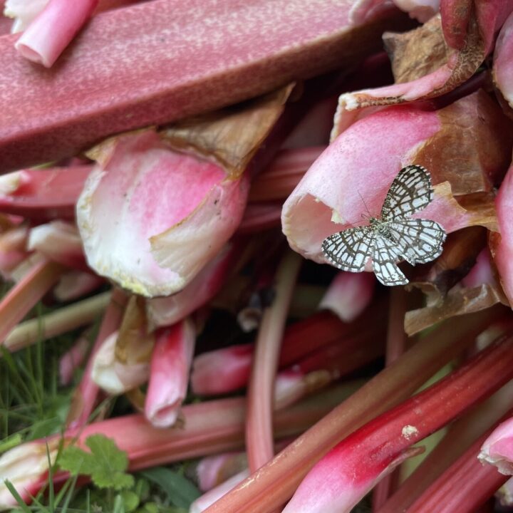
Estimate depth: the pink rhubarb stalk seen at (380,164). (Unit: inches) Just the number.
9.4
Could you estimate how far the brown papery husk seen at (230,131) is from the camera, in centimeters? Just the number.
28.0
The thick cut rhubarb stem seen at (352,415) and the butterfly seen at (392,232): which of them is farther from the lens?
thick cut rhubarb stem
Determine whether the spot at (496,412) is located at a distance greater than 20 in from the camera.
No.
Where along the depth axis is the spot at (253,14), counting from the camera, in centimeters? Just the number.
28.8
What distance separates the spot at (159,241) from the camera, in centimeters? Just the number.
25.8
